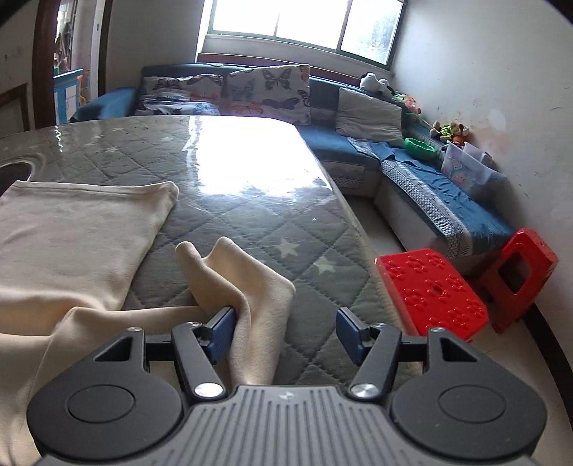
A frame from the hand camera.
[request] How far into the scene is the surface at x=401, y=266, counting from the camera? Round it.
[reply] 23 in.
[request] Depth reading at the blue sofa near x=430, y=186? Round it.
[reply] 53 in.
[request] What distance separates the surface at x=324, y=205 from the camera? Round it.
[reply] 12 in.
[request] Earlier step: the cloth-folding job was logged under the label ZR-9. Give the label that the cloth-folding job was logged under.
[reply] ZR-9
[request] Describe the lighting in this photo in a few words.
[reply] Bright daylight from the window, with glare on the table.
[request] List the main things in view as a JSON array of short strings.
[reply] ["beige cloth", "table with dark quilted cover", "black gripper", "blue sofa", "cushions", "red plastic stool", "soft toys", "window"]
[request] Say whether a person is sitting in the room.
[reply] No, nobody is visible.
[request] For this photo, is the surface at x=326, y=133 or the surface at x=73, y=291 closer to the camera?
[reply] The surface at x=73, y=291.
